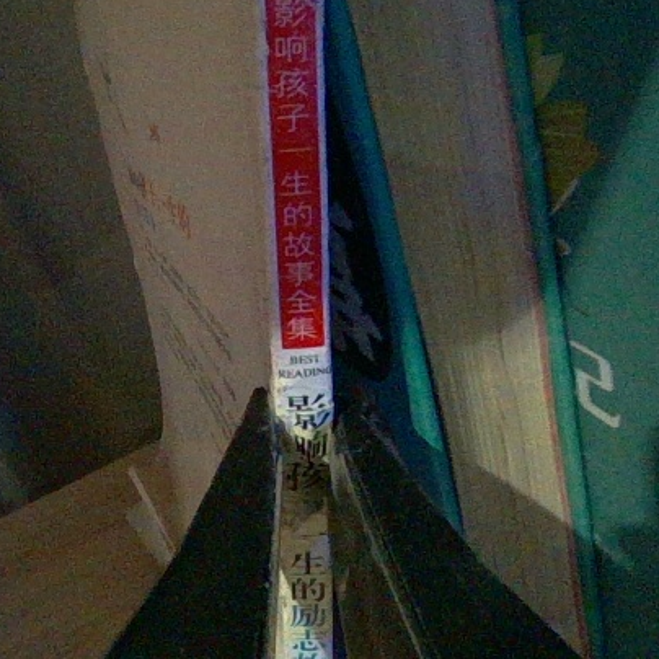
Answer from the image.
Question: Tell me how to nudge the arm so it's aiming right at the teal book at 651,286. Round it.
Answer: 0.05 meters to the right, 0.02 meters up.

